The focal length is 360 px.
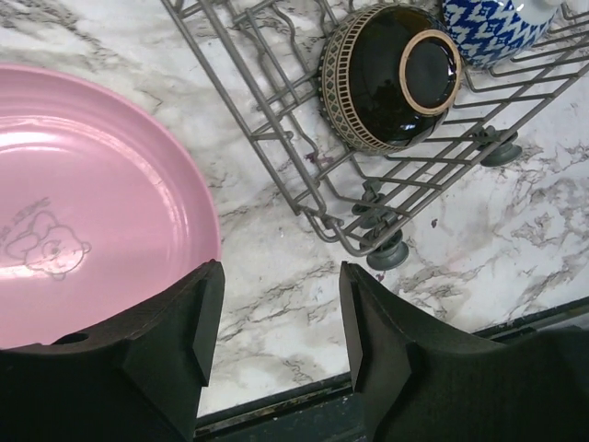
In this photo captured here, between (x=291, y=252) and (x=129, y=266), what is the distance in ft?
0.409

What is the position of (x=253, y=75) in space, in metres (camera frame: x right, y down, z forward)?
(-0.032, -0.109, 0.260)

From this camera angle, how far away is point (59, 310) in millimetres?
228

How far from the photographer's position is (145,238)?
24.0cm

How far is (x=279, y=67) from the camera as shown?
26.0 cm

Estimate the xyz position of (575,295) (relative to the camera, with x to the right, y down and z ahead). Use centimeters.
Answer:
(38.7, 9.7, 49.6)

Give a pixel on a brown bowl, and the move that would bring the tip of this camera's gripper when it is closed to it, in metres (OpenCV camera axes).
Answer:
(391, 73), offset (0.067, -0.117, 0.082)

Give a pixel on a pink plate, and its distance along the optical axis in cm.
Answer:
(92,212), 22.4 cm

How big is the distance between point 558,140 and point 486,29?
204mm

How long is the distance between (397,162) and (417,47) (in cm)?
11.5

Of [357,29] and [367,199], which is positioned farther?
[367,199]

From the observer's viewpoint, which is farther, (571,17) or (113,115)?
(571,17)

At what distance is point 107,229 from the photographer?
0.752 ft

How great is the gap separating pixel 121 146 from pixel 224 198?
78 mm

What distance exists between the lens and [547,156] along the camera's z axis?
41.2 centimetres

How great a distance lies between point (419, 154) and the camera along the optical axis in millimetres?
336

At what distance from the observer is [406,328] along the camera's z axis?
81 millimetres

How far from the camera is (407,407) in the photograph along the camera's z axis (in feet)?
0.220
